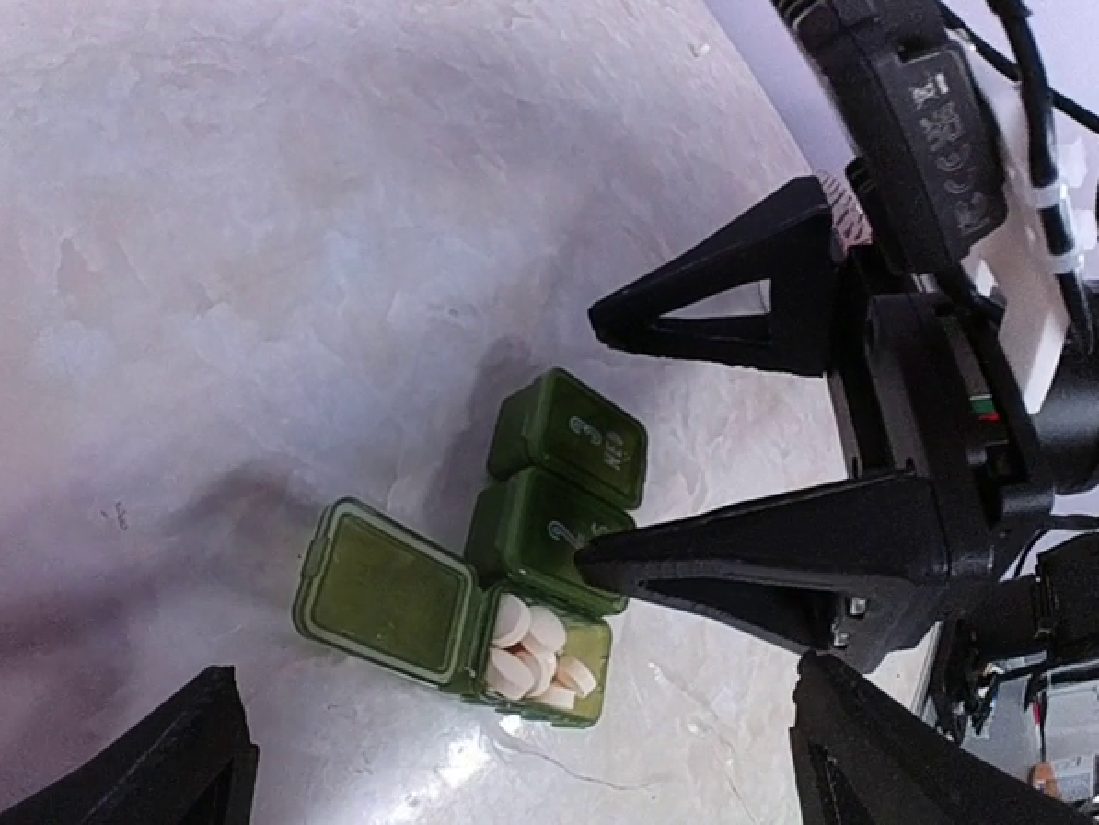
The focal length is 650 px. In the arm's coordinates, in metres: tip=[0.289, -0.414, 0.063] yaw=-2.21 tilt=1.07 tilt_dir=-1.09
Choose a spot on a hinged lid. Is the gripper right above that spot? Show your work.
Hinged lid: pixel (385, 595)
Where the gripper would land: (367, 695)
Gap right in the picture ≈ -0.009 m (measured in the arm's xy plane; from this camera angle, the point appears right of the landing spot)
Gap up in the picture ≈ 0.020 m
Picture right, in the arm's axes = (cos(yaw), sin(yaw)) = (cos(-2.21), sin(-2.21)) = (-0.597, -0.803)
Picture up, in the arm's axes = (-sin(yaw), cos(yaw)) = (0.803, -0.597)
Move = gap right × picture right + gap up × picture up = -0.009 × (-0.597, -0.803) + 0.020 × (0.803, -0.597) = (0.021, -0.005) m
Goal = tip + move = (0.289, -0.414) + (0.021, -0.005) = (0.310, -0.419) m
Distance to move = √(0.021² + (-0.005)²) = 0.022 m
Lined up (within 0.02 m)? 0.022 ≥ 0.02, so no
